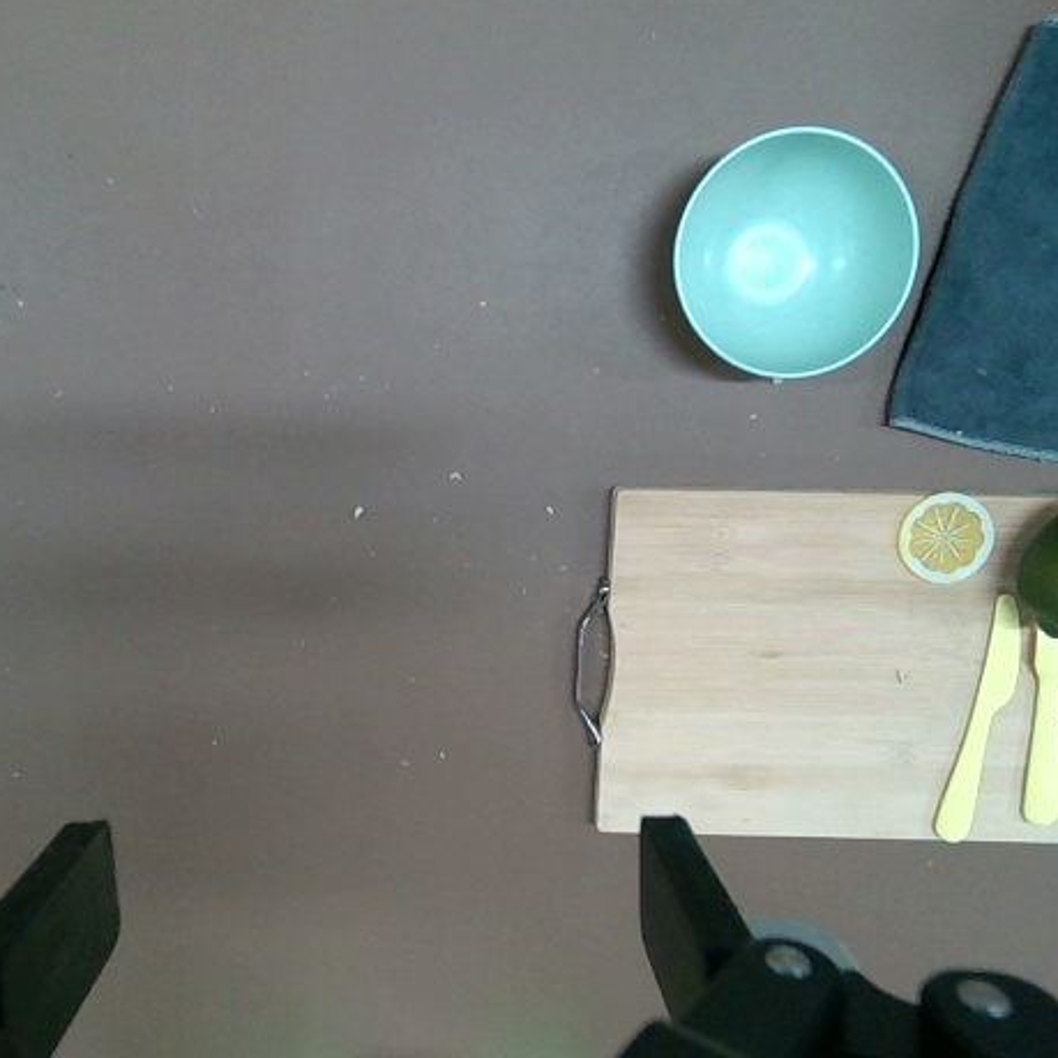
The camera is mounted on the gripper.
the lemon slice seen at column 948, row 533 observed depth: 55.4 cm.
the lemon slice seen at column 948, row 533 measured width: 5.8 cm.
